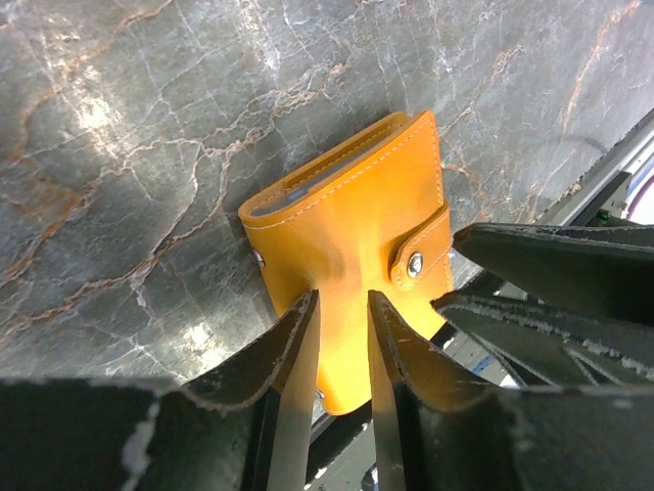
Which of the surface at x=279, y=298 and the surface at x=233, y=77 is the camera farther from? Answer in JSON.
Answer:
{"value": "surface at x=279, y=298"}
Which of the surface at x=43, y=48 and the surface at x=563, y=113 is the camera farther from? Answer in JSON.
Answer:
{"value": "surface at x=563, y=113"}
Which of the surface at x=124, y=195 and the surface at x=349, y=321 is the camera farther from? Answer in JSON.
Answer:
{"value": "surface at x=349, y=321"}
How far is the surface at x=306, y=199 located from the surface at x=233, y=77? [millimetres] No need to be exact. Answer in JSON.
Answer:
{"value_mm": 37}
Give the 3D distance separating the surface at x=124, y=195 and the surface at x=349, y=321. [millimetres] No need to be exact. Answer in JSON.
Answer:
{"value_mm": 87}
Taking depth into account, what's the distance between the surface at x=279, y=298 and the surface at x=563, y=113? [millimetres] No need to be exact. Answer in JSON.
Answer:
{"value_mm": 235}
please estimate depth for the surface at x=306, y=199
[millimetres] No need to be exact. Answer in JSON.
Answer:
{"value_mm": 124}
